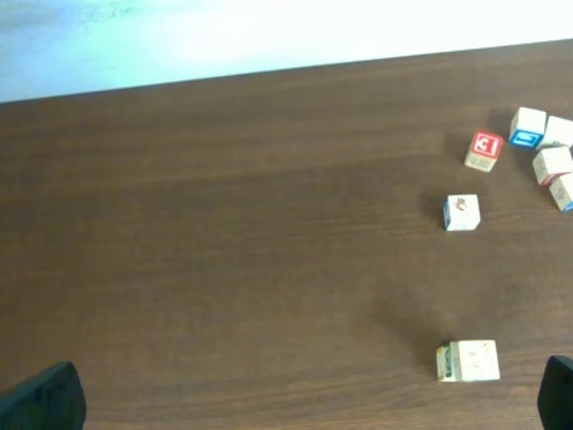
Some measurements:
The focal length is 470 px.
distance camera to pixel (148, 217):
55.9 centimeters
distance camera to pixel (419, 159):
54.4 centimeters
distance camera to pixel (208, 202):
55.6 centimeters
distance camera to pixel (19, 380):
50.1 centimeters
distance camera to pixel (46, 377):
8.7 centimeters
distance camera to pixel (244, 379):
47.2 centimeters
